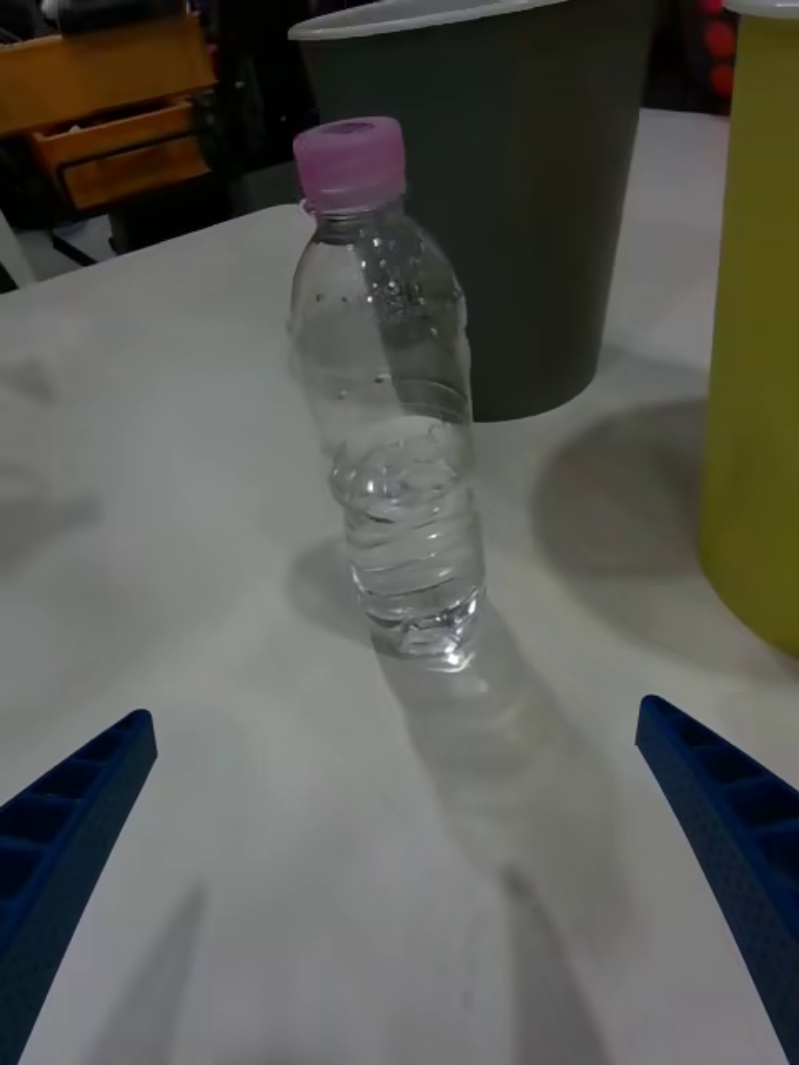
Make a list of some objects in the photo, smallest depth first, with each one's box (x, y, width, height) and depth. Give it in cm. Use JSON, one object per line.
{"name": "clear plastic water bottle", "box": [291, 118, 193, 538], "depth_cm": 21.1}
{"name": "yellow green bucket", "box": [701, 0, 98, 654], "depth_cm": 27.1}
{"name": "dark gray bucket", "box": [291, 0, 363, 421], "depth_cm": 31.6}
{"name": "orange wooden drawer", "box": [0, 17, 215, 119], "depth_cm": 112.3}
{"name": "orange wooden drawer", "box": [32, 102, 176, 106], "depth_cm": 117.0}

